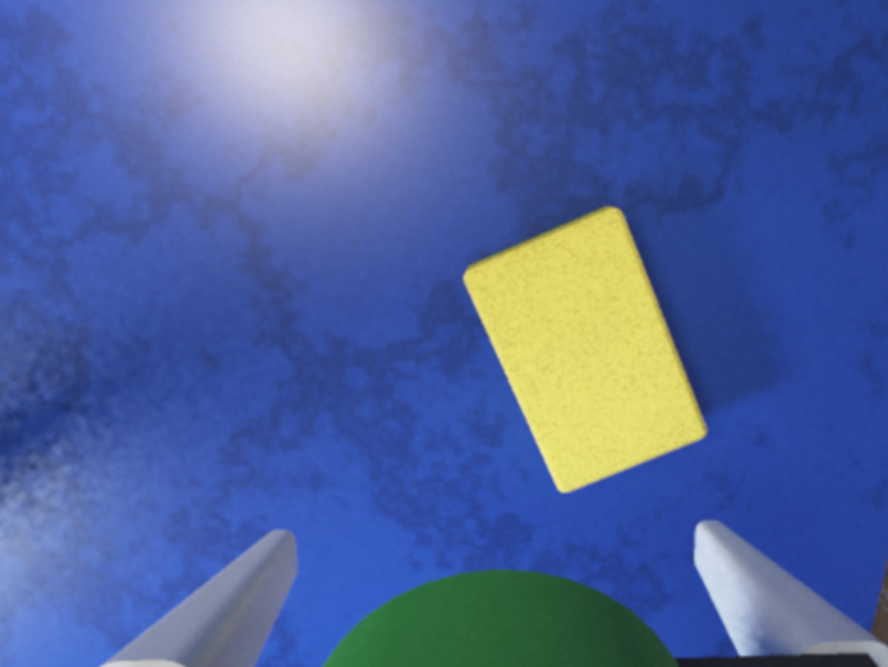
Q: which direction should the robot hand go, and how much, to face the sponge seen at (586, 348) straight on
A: Right by 3.5 cm, up by 2.6 cm.
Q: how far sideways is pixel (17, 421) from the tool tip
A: Left by 20.6 cm.
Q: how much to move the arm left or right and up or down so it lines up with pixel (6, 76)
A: Left by 18.8 cm, up by 12.9 cm.
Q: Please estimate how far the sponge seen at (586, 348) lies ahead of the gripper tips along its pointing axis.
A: 9.7 cm.
